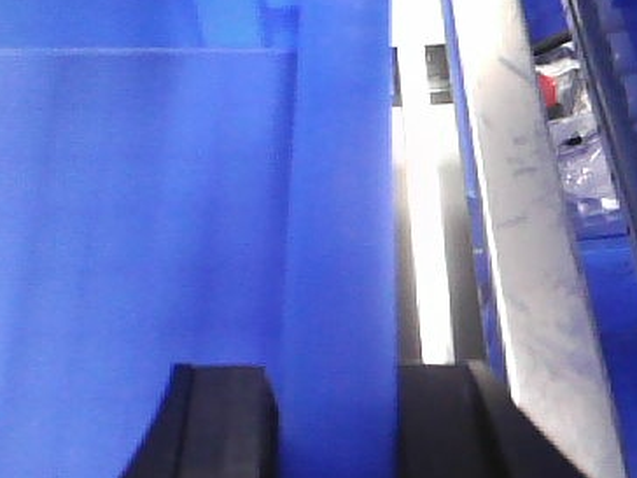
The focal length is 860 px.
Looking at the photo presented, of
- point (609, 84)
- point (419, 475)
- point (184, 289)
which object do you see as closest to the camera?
point (419, 475)

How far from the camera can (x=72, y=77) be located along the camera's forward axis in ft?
1.066

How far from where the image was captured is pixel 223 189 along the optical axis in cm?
30.7

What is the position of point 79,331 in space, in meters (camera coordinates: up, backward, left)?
(-0.030, -0.282, 0.077)

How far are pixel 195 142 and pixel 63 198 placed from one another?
50mm

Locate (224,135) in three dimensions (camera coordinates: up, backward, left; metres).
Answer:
(0.038, -0.316, 0.035)

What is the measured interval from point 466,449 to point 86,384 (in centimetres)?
20.5

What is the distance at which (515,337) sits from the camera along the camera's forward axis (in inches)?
12.64

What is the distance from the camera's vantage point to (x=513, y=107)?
41.3cm

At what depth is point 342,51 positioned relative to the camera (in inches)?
5.45

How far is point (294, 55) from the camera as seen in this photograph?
34.1 cm

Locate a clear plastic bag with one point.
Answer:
(571,154)

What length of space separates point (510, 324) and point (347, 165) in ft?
0.718

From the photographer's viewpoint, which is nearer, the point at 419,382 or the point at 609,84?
the point at 419,382

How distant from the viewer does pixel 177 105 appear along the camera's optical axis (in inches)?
12.51

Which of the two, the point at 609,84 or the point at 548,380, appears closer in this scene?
the point at 548,380

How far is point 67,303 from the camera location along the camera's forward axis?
285mm
